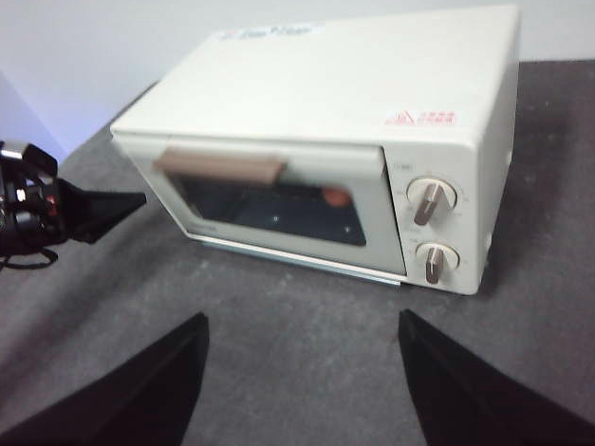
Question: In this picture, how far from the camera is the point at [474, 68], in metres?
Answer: I'd estimate 0.330m.

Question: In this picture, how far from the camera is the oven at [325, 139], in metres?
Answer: I'd estimate 0.325m.

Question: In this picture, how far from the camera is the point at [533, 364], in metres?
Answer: I'd estimate 0.366m.

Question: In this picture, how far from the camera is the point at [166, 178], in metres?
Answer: I'd estimate 0.480m.

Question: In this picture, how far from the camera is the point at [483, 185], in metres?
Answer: I'd estimate 0.314m.

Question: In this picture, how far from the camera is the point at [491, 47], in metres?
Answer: I'd estimate 0.344m.

